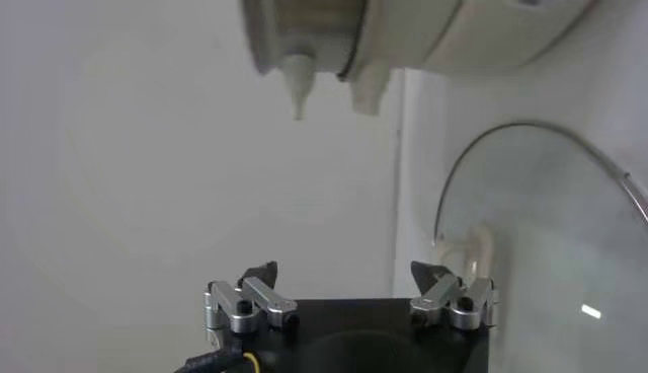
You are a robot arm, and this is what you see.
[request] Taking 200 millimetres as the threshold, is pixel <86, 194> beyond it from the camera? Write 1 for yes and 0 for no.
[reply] 1
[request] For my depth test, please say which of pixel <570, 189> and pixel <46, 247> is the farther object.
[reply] pixel <46, 247>
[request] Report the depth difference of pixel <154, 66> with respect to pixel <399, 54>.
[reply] 295 millimetres
